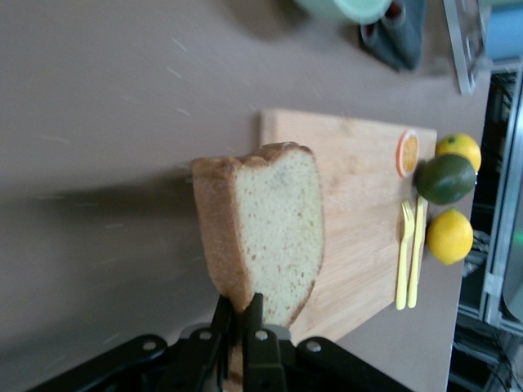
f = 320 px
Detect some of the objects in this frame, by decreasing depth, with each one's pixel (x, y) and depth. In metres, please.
- yellow lemon: [449, 237]; 0.487 m
- yellow knife: [420, 224]; 0.455 m
- yellow lemon: [461, 144]; 0.448 m
- blue container: [504, 35]; 0.412 m
- yellow fork: [409, 216]; 0.405 m
- orange slice: [407, 149]; 0.387 m
- green avocado: [445, 179]; 0.382 m
- wooden cutting board: [364, 192]; 0.339 m
- gray cloth: [396, 42]; 0.316 m

